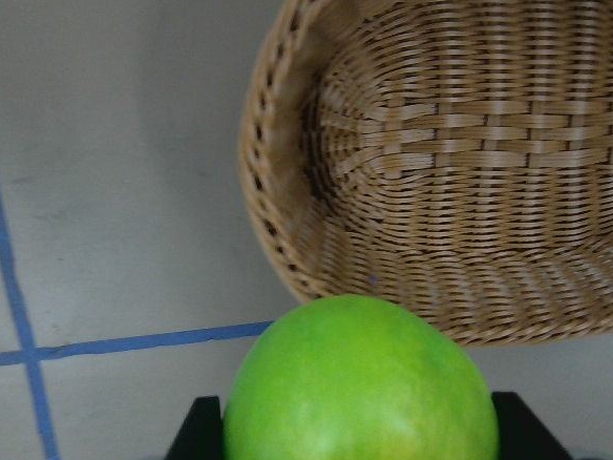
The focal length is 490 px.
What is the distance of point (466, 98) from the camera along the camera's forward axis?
1.046 ft

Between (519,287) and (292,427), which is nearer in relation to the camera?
(292,427)

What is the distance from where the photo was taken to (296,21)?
0.24 meters

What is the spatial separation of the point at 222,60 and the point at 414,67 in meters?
0.12

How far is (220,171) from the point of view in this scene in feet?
1.05

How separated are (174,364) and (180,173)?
13.7cm

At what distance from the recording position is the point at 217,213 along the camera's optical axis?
0.33m

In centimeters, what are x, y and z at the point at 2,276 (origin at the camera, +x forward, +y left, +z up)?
(32.0, 19.7, -3.0)

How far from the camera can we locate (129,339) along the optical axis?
34.1 centimetres

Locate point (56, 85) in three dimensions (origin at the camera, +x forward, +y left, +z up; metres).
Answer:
(0.295, 0.149, 0.086)

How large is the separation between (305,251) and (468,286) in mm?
121

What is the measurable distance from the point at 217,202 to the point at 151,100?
0.244 ft

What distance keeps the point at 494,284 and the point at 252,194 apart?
0.583 ft

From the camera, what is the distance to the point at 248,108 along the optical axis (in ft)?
0.82

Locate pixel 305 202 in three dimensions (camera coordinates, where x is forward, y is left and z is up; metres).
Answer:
(0.309, 0.000, 0.018)

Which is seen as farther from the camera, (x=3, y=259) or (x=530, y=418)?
(x=3, y=259)

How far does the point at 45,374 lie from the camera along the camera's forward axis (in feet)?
1.12

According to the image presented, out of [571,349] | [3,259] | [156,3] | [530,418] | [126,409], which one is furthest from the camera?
[571,349]

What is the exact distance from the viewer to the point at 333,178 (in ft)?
1.06

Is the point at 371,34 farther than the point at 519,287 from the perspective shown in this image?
No

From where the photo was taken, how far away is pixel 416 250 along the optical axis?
33.7 cm

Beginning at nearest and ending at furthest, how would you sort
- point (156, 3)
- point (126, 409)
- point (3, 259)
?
1. point (156, 3)
2. point (3, 259)
3. point (126, 409)

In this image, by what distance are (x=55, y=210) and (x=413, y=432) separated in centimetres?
26.9
